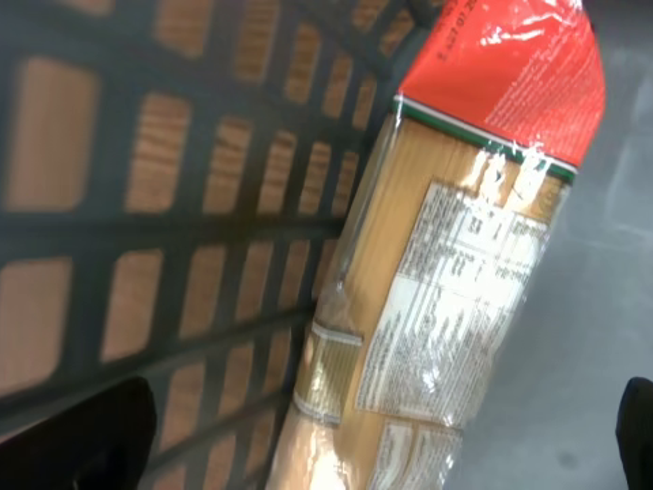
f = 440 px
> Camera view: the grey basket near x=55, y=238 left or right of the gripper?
Left
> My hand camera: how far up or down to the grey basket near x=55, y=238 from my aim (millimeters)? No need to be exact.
37mm up
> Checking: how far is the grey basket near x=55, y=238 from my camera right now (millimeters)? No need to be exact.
83mm
